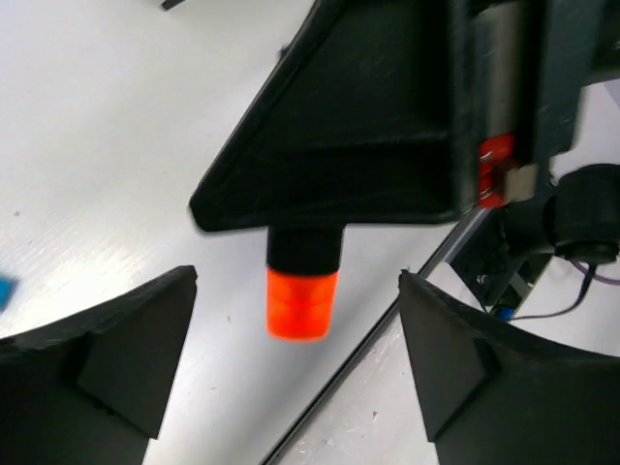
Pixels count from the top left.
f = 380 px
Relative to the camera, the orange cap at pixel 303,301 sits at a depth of 13.9cm.
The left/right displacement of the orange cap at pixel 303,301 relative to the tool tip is 0.4cm right.
